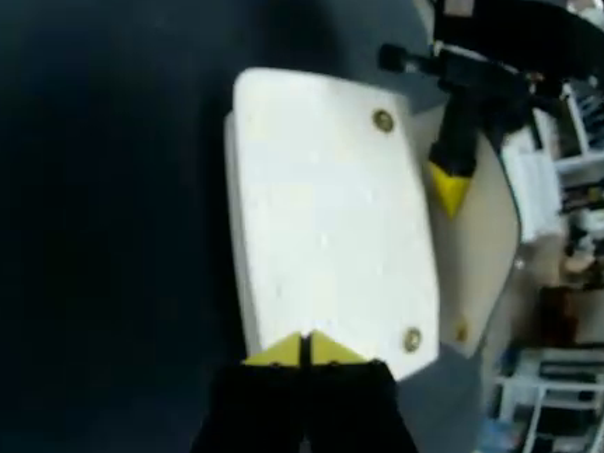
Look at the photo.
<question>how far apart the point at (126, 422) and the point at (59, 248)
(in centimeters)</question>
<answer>about 11.6 cm</answer>
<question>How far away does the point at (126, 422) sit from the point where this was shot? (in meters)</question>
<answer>about 0.136 m</answer>
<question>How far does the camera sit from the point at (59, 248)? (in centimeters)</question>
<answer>about 13.1 cm</answer>
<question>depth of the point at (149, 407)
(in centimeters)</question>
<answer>about 14.7 cm</answer>
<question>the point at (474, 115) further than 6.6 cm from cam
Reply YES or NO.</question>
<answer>YES</answer>
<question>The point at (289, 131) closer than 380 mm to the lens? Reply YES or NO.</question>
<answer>YES</answer>
